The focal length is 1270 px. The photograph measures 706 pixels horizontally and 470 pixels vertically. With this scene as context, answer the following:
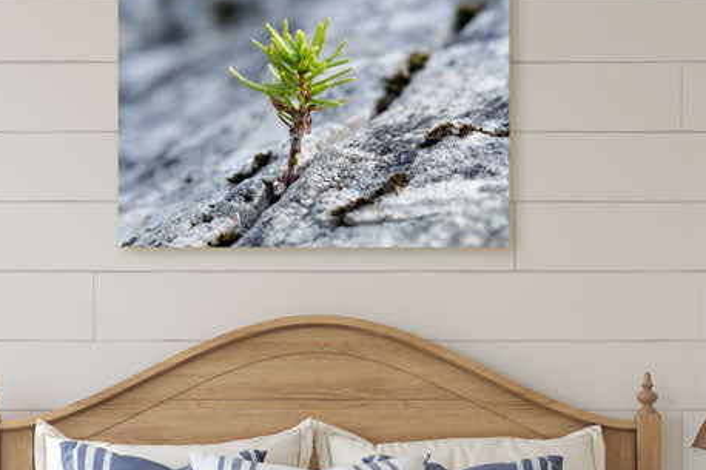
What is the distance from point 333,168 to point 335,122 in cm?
14

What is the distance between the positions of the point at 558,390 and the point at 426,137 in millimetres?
837

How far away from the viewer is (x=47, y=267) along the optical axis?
3719mm

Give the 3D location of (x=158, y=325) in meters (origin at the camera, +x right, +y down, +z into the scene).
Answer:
(-0.57, 0.27, 3.72)

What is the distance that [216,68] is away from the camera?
3.76 metres

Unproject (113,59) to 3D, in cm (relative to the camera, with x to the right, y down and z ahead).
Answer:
(-71, -52, 376)

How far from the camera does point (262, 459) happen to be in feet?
11.2

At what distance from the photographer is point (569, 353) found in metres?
3.75

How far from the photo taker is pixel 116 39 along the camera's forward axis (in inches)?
148

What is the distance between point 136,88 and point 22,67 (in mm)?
343

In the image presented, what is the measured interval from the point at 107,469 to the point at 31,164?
39.2 inches

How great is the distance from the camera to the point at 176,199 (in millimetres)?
3726

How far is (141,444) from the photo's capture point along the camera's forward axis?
3.60 m

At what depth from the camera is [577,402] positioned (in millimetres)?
3736

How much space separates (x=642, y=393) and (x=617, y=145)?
0.73m

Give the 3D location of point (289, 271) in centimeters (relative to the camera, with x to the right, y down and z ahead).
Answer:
(-19, 11, 374)

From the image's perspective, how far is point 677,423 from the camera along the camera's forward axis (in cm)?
373

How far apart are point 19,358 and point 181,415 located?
1.70 feet
